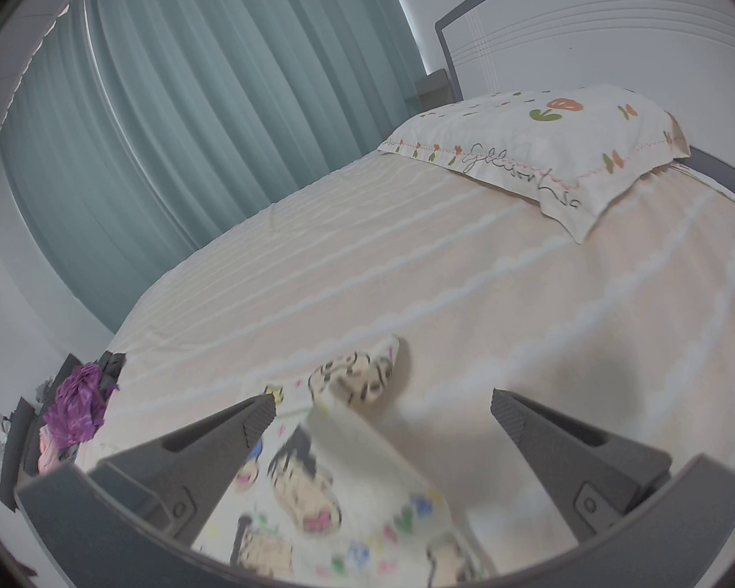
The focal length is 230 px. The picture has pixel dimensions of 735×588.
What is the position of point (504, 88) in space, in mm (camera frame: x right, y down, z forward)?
(423, -637, 474)

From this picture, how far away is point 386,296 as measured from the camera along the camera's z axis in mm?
214

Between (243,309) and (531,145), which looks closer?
(531,145)

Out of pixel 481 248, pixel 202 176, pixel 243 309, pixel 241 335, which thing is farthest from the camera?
pixel 202 176

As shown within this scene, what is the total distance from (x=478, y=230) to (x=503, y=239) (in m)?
0.03

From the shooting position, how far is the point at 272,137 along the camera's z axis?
99.5 cm

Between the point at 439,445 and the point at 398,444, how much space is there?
0.02m

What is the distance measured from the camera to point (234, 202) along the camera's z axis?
1.16 meters

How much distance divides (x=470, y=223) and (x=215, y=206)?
1432mm

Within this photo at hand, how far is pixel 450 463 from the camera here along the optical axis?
0.10 m

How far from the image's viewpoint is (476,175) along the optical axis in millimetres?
286

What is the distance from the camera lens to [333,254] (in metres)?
0.32

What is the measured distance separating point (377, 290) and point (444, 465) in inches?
6.26

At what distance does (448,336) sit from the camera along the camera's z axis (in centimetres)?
15.7

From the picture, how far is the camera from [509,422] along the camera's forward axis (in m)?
0.07

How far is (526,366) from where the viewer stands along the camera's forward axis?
4.60 inches

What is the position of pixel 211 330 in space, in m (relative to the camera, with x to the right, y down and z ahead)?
(-0.246, 0.059, 0.319)

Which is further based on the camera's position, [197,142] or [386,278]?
[197,142]

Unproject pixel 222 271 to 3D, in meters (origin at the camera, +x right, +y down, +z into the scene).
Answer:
(-0.370, -0.055, 0.523)

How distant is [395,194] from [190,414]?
44.3 centimetres

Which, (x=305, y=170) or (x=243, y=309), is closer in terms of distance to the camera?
(x=243, y=309)

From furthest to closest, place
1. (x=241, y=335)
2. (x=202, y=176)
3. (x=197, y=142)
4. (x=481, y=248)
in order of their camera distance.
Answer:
(x=202, y=176) → (x=197, y=142) → (x=241, y=335) → (x=481, y=248)

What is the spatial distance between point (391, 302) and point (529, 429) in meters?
0.15
